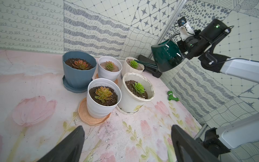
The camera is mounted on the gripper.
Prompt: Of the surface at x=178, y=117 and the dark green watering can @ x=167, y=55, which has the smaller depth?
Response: the dark green watering can @ x=167, y=55

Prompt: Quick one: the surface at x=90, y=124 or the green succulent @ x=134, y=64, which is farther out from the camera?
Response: the green succulent @ x=134, y=64

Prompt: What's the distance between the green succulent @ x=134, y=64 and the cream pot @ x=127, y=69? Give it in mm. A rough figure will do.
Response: 62mm

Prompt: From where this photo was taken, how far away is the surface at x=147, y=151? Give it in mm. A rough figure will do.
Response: 374mm

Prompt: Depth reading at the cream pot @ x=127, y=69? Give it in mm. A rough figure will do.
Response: 558mm

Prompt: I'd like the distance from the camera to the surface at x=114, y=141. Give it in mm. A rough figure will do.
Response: 350mm

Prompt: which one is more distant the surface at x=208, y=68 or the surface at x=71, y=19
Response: the surface at x=71, y=19

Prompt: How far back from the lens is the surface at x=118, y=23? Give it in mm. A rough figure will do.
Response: 625mm

